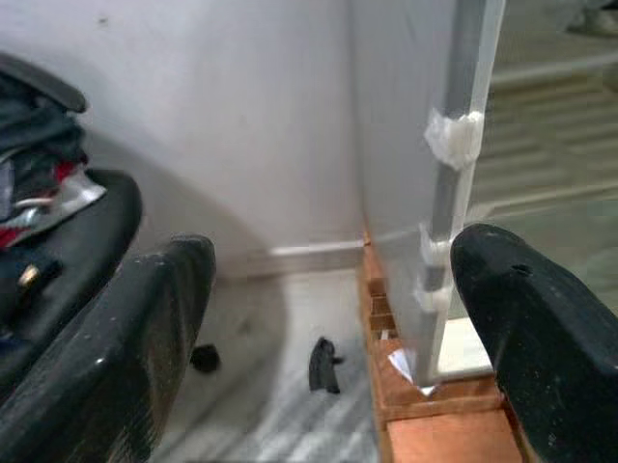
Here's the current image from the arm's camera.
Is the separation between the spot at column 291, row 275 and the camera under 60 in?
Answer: Yep.
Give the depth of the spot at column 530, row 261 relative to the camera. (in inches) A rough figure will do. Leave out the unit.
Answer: 3
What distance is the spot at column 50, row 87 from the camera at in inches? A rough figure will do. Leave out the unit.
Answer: 24
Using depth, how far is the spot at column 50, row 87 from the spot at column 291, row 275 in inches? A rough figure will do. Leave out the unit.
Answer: 26
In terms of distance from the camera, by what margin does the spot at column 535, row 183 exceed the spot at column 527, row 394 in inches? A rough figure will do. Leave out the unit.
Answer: 16
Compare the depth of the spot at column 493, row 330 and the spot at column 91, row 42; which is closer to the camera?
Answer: spot at column 493, row 330
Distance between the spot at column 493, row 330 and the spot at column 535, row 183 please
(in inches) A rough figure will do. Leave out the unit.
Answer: 19
